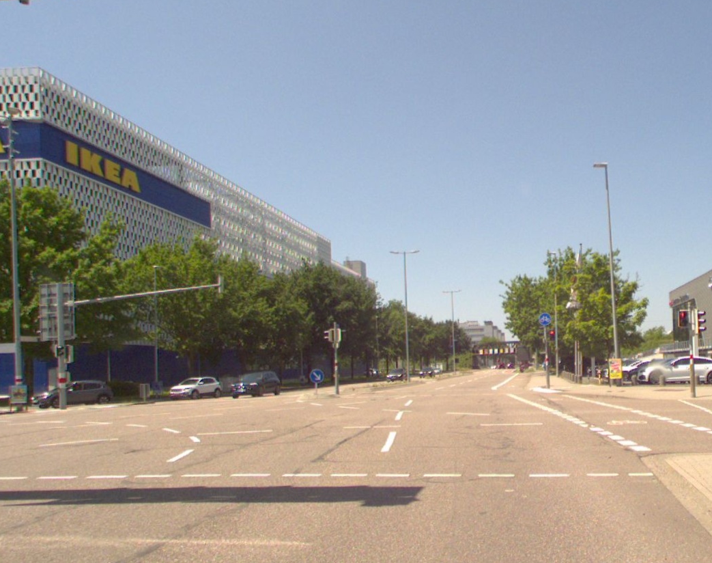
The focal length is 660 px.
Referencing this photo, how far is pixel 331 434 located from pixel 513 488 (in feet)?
23.2

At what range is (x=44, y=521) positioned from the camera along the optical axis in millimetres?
7077

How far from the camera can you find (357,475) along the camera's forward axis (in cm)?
862

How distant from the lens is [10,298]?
50984mm

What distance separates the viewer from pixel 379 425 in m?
15.5

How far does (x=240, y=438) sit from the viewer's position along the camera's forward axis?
14214 millimetres

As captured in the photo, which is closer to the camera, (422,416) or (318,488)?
(318,488)

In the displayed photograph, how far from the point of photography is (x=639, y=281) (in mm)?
30781

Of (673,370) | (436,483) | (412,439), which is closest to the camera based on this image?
(436,483)

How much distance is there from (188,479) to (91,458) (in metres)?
3.71

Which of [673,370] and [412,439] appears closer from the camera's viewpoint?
[412,439]

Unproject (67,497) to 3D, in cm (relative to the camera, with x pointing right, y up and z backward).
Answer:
(-318, -249, -850)

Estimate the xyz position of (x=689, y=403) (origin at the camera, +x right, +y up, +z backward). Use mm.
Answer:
(9791, -3467, -17619)

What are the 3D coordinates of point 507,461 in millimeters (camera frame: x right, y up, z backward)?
(2177, -2534, -9093)

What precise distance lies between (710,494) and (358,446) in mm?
6587

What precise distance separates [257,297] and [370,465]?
61.6 m

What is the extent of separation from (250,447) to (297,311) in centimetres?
5864

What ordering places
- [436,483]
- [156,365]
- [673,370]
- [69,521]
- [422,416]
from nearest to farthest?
[69,521] → [436,483] → [422,416] → [673,370] → [156,365]

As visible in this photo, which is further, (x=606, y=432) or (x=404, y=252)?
(x=404, y=252)

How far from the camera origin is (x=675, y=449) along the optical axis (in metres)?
9.16

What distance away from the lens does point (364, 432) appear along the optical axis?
14.1 metres

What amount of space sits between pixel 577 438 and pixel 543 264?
2165 inches

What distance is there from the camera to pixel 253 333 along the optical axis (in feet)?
221
